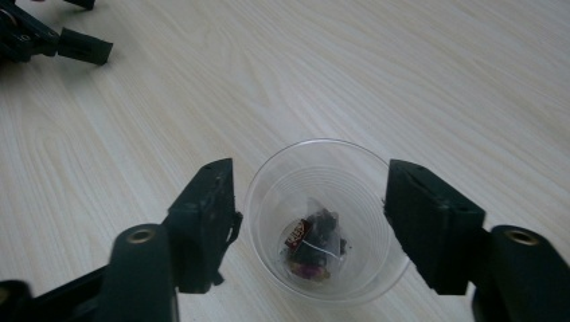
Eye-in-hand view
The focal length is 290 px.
The depth of the tea sachet at (312, 244) is 20 centimeters.
From the viewpoint of this photo, pixel (473, 120) is 25 centimeters away.
The tea sachet at (312, 244) and pixel (508, 18) sit about 33 centimeters from each other.
The camera sees pixel (539, 144) at a depth of 24 centimeters.
Out of pixel (127, 154) and pixel (508, 18), closest to the camera is pixel (127, 154).
In this image, the depth of pixel (168, 59) is roughly 29 centimeters.
Relative to the camera, pixel (237, 95) sits at a depth of 27 centimeters.
The z-distance from the camera to pixel (62, 175) is 23 centimeters.
